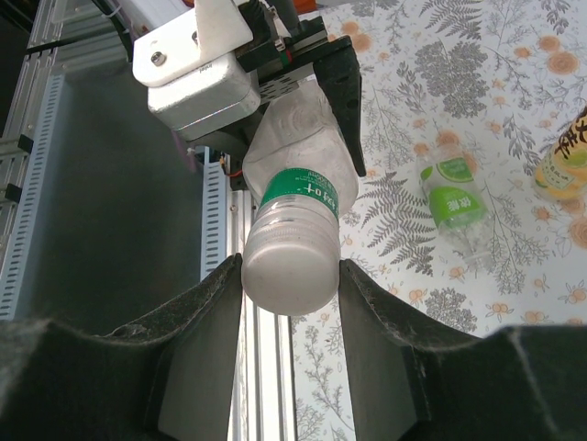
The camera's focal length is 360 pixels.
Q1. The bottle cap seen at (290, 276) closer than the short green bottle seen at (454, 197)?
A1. yes

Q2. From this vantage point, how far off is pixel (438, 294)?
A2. Close to 17.8 in.

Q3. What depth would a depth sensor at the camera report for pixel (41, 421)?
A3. Close to 1.4 in.

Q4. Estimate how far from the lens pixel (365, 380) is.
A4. I'd estimate 3.7 in.

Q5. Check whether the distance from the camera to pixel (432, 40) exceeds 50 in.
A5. no

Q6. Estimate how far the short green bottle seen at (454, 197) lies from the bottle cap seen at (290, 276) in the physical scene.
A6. They're about 14.0 in apart.

